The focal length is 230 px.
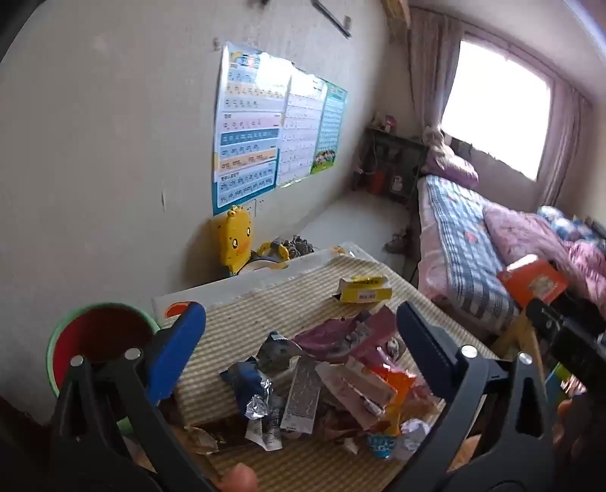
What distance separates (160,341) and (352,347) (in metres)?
0.27

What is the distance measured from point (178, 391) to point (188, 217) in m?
0.55

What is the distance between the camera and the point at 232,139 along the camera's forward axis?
707 mm

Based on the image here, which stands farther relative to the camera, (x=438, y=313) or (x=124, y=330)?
(x=438, y=313)

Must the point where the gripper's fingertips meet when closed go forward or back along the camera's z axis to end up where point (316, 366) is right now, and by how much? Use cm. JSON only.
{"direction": "forward", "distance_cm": 14.5}

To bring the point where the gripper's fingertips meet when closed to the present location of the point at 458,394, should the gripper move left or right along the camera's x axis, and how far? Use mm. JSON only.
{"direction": "right", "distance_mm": 46}

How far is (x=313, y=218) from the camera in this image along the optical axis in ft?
5.73

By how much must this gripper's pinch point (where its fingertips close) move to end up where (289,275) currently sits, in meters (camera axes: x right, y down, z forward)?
(-0.027, 0.048, 0.379)

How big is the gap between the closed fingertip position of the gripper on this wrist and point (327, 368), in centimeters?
19.8

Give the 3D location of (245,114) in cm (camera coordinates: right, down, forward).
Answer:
(-19.2, -42.1, 69.9)

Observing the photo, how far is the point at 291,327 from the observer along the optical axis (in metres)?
0.39

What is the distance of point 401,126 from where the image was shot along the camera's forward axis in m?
2.33

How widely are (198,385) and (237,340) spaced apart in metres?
0.10

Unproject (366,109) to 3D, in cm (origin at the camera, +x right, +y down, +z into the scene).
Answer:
(62.7, -123.4, 194.8)

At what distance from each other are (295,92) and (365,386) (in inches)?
41.68

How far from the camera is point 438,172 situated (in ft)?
6.25

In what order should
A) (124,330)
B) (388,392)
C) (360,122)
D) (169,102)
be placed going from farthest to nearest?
(360,122) → (169,102) → (124,330) → (388,392)

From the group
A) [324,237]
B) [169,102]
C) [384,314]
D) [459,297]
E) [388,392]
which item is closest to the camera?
[388,392]

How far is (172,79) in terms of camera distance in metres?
0.40

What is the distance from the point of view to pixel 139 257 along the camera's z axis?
1.771 feet

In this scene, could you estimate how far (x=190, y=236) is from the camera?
0.71 metres

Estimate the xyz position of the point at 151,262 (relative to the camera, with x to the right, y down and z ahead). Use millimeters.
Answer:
(-446, 74, 588)

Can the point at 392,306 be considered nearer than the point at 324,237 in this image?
Yes

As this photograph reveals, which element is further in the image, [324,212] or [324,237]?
[324,212]

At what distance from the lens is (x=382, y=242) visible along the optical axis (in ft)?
5.44

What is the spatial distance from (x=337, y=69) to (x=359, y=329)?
140.5 centimetres

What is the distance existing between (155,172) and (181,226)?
21.0 centimetres
